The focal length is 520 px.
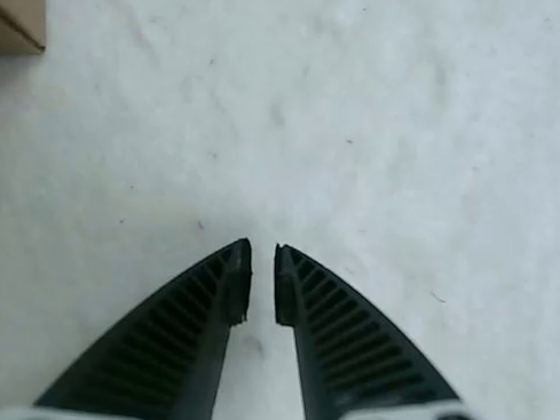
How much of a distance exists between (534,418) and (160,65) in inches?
6.98

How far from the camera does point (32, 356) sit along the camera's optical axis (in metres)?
0.16

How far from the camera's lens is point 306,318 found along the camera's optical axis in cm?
11.1

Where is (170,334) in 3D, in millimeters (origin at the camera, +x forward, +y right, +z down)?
(104, -22, 25)

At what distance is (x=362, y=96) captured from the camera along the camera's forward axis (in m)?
0.18

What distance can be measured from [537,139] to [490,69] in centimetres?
3.1

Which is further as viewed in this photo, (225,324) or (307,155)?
(307,155)

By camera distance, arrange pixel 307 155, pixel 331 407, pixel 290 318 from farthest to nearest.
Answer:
pixel 307 155 → pixel 290 318 → pixel 331 407

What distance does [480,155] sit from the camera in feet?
0.62

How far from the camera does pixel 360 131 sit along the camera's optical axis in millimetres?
182

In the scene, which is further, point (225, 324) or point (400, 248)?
point (400, 248)

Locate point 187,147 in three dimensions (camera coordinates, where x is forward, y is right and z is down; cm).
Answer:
(17.3, -3.1, -2.1)

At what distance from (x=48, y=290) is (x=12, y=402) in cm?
3.5

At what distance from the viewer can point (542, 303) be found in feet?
0.62

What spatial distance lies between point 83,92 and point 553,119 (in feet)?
0.55

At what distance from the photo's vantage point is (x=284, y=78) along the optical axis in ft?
0.59

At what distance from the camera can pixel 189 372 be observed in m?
0.10

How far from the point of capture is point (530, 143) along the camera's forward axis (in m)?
0.19

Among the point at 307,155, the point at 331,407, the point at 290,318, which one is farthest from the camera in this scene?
the point at 307,155

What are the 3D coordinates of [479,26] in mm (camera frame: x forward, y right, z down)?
(192, 73, -67)

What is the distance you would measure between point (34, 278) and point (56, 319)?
15mm

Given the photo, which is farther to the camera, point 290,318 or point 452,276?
point 452,276

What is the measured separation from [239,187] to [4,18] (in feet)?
0.27
